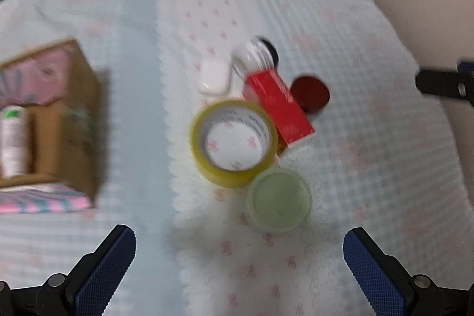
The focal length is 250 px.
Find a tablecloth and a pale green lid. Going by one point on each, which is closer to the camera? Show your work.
Tablecloth: at (321, 12), depth ≈ 40.9 cm
Pale green lid: at (278, 200), depth ≈ 25.3 cm
Depths: 25.3 < 40.9
Answer: pale green lid
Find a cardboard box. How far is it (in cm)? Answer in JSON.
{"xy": [73, 137], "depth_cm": 21.8}
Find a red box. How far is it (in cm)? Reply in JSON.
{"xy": [279, 107], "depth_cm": 28.5}
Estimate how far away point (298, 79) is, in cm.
30.4
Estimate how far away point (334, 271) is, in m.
0.26
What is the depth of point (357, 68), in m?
0.37
